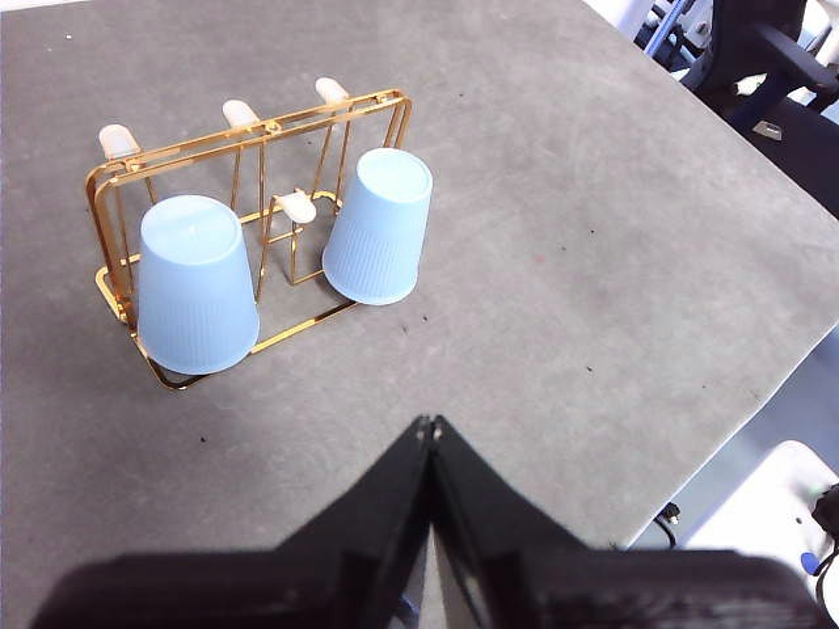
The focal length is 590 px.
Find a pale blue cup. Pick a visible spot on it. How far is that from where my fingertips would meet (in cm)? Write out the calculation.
Where the fingertips would meet: at (428, 435), depth: about 13.3 cm
Pale blue cup: at (374, 248), depth: about 45.0 cm
Forward = object depth - fingertip depth = 45.0 - 13.3 = 31.7 cm
Right of the fingertips: about -4.2 cm
Down from the fingertips: about -7.8 cm
Straight-line distance = sqrt(forward^2 + right^2 + down^2) = sqrt(31.7^2 + (-4.2)^2 + (-7.8)^2) = 32.9 cm
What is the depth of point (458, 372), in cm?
53.0
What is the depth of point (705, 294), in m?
0.67
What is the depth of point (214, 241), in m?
0.36
